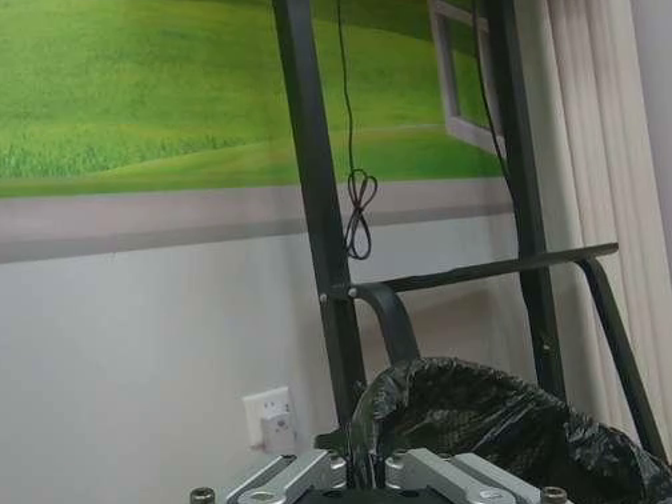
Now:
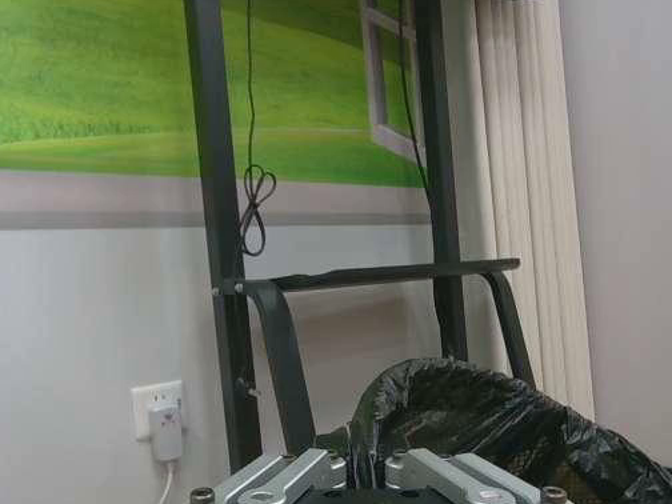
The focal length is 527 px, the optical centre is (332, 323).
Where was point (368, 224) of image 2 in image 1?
[449, 218]
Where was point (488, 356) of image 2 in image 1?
[580, 343]
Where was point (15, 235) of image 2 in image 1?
[130, 256]
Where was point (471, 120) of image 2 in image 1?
[548, 104]
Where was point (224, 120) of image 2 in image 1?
[322, 127]
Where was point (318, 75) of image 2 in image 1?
[392, 72]
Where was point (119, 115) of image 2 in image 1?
[214, 130]
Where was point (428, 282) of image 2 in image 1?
[513, 274]
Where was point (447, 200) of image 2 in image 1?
[530, 188]
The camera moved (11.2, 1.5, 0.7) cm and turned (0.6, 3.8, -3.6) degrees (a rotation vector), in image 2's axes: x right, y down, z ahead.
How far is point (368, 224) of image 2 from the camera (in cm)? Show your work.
In image 1: (449, 218)
Lens distortion: small
With the camera's turn undone = (449, 218) rotated by (-0.6, -3.8, 3.6) degrees = (419, 231)
Disparity in x = 419 − 368 = 51 px
Pixels from centre = 419 − 332 = 87 px
Depth = (focal length × move right − pixels from centre × move ahead) ÷ disparity = (527 × 11.2 − 87 × 0.7) ÷ 51 = (5902.4 − 60.9) ÷ 51 = 5841.5 ÷ 51 = 114.5 cm
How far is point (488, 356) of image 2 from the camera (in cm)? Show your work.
In image 1: (580, 343)
Lens distortion: small
With the camera's turn undone = (580, 343) rotated by (-0.6, -3.8, 3.6) degrees = (537, 362)
Disparity in x = 537 − 488 = 49 px
Pixels from centre = 537 − 332 = 205 px
Depth = (focal length × move right − pixels from centre × move ahead) ÷ disparity = (527 × 11.2 − 205 × 0.7) ÷ 49 = (5902.4 − 143.5) ÷ 49 = 5758.9 ÷ 49 = 117.5 cm
